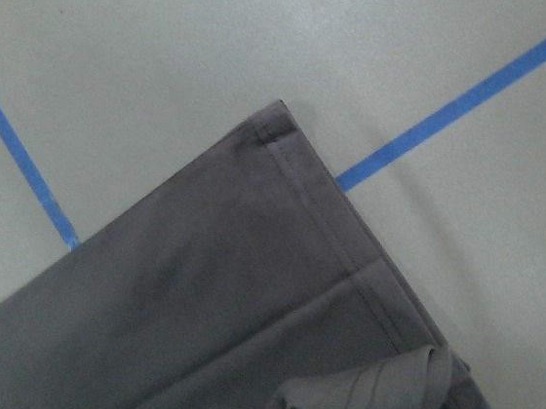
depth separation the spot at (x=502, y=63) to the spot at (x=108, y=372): 4.1 cm
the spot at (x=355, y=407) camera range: 22.4 cm
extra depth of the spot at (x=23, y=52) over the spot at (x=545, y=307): 5.5 cm
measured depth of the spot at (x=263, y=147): 26.0 cm
